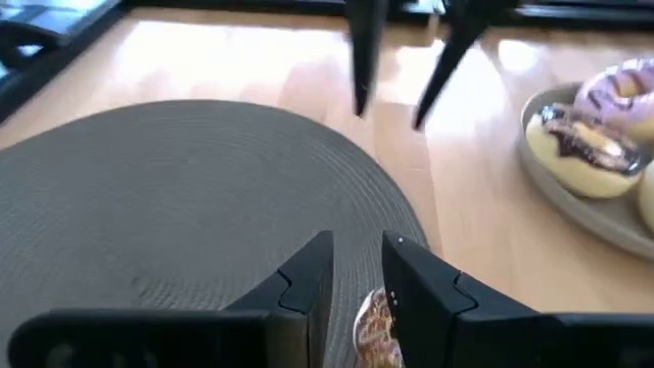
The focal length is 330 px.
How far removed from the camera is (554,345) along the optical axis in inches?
1.60

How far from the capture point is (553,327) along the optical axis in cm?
4.1

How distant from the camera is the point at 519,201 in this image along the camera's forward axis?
0.897 ft

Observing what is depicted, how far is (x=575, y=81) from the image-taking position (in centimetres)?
37.8

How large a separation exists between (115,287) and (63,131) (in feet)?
0.609

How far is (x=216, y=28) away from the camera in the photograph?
453mm

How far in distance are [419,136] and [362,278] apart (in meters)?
0.158

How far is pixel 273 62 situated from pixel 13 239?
293 millimetres

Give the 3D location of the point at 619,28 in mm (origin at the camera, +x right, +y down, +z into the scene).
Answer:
(394, -215, 446)

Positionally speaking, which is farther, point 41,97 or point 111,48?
point 111,48

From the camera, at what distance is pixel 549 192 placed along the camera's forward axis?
0.821ft

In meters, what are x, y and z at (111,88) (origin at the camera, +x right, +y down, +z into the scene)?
(-0.235, -0.106, 0.353)

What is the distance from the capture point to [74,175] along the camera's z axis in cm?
27.0

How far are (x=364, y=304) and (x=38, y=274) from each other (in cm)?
21.2

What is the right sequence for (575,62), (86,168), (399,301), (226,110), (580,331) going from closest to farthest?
(580,331) → (399,301) → (86,168) → (226,110) → (575,62)

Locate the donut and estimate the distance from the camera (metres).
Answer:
(377, 322), 0.191 metres

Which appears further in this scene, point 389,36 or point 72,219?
point 389,36

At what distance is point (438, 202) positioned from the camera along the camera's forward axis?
26.9 centimetres
